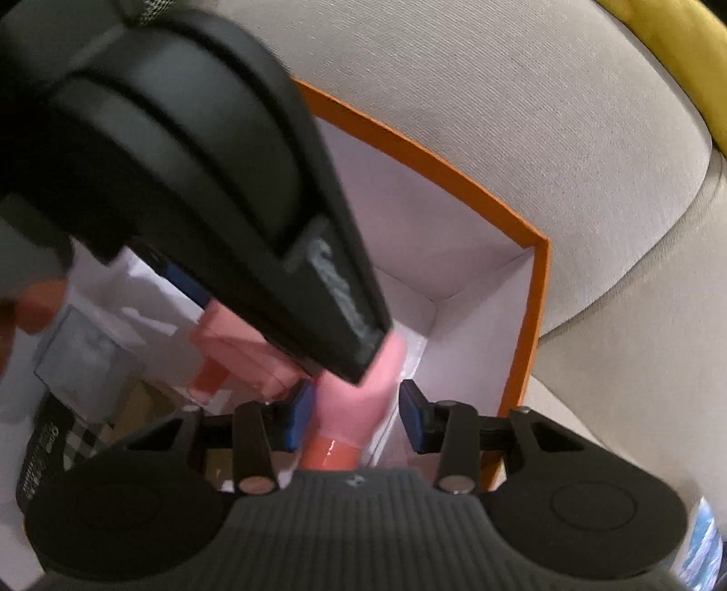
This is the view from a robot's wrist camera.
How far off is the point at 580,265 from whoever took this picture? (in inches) 8
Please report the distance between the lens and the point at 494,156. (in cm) 19
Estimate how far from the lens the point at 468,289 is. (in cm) 19
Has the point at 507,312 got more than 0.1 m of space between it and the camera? yep
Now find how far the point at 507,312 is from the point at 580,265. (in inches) 5
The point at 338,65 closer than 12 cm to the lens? nope
